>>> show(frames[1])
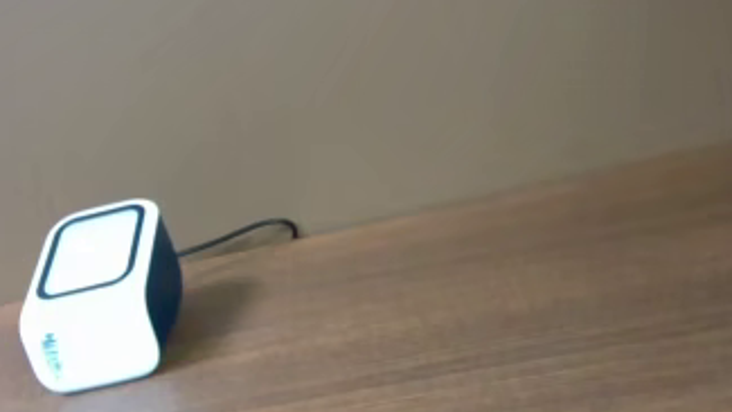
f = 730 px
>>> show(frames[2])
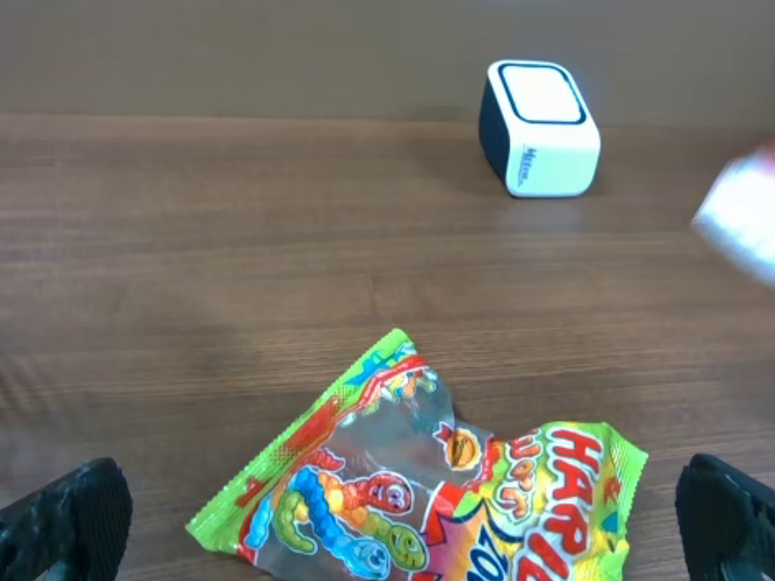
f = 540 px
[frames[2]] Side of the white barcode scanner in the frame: right.
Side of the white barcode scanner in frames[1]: left.
